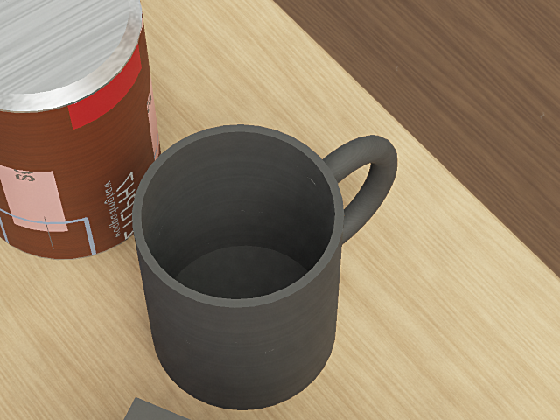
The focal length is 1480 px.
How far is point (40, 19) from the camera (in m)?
0.496
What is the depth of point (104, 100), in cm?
49.4
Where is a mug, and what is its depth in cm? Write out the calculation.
Pixel: (249, 245)
Opposite edges: (132, 211), (339, 286)
Apparent span = sqrt((339 - 132)**2 + (286 - 211)**2) = 220 px
Actual span ~ 7.7 cm
Depth = focal length * actual span / apparent span = 1480 * 7.7 / 220 = 51.8 cm
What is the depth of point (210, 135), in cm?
50.3
